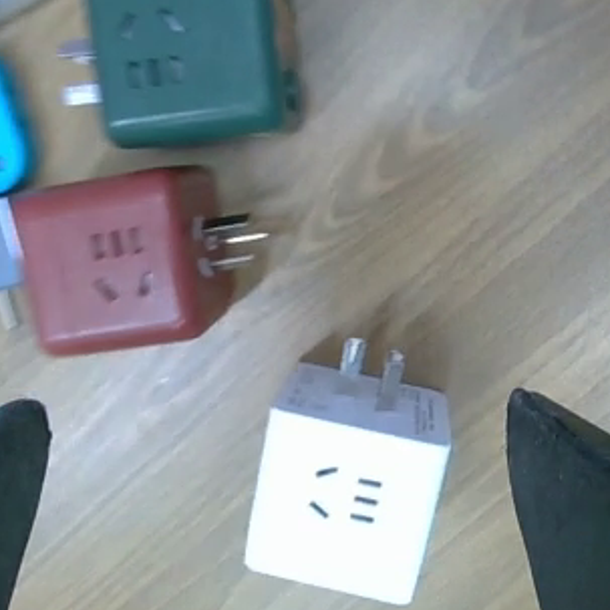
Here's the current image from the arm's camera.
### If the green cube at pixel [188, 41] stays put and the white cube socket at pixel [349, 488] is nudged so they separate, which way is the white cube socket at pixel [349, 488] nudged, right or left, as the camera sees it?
Right

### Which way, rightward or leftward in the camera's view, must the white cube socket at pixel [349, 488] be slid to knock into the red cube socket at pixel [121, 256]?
Leftward

